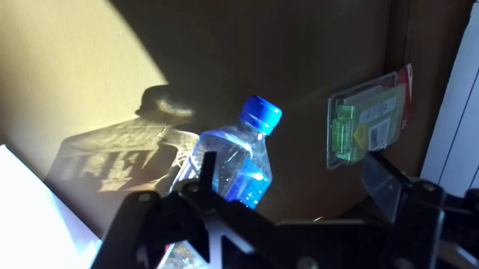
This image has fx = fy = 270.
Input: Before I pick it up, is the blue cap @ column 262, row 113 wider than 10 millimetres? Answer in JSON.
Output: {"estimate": true}
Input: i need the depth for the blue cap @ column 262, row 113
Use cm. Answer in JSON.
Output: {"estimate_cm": 21.3}
